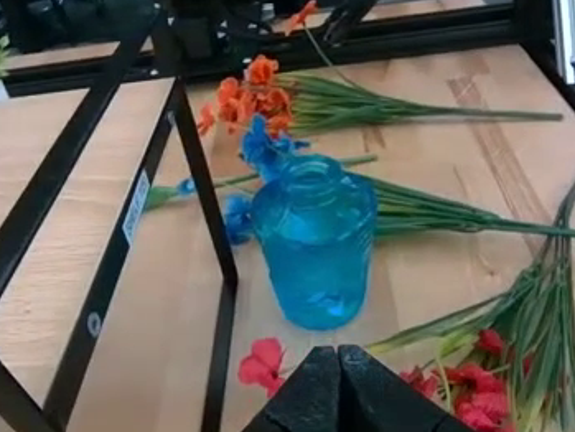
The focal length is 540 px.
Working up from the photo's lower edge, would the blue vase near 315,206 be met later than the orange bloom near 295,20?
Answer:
no
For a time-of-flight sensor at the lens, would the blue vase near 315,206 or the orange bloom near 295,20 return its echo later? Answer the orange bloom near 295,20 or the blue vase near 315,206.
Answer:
the orange bloom
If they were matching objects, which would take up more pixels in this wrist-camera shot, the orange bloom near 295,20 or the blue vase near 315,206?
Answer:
the blue vase
